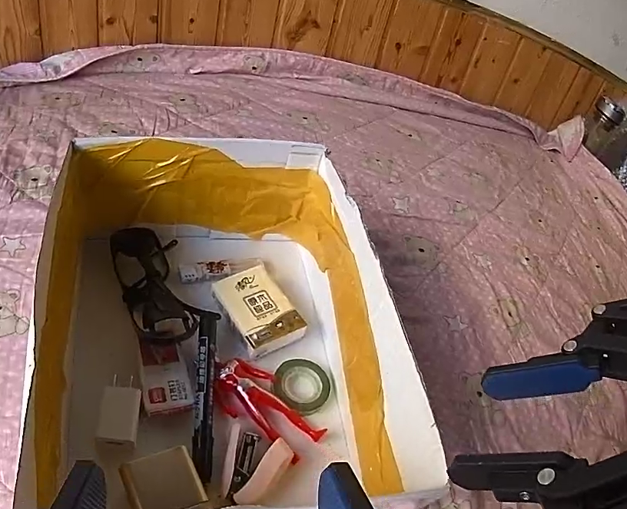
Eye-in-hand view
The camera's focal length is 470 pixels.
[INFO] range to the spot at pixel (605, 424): 17.8 inches
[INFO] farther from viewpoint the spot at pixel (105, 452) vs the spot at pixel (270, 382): the spot at pixel (270, 382)
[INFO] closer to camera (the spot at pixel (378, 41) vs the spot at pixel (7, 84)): the spot at pixel (7, 84)
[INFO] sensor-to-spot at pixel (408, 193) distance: 23.9 inches
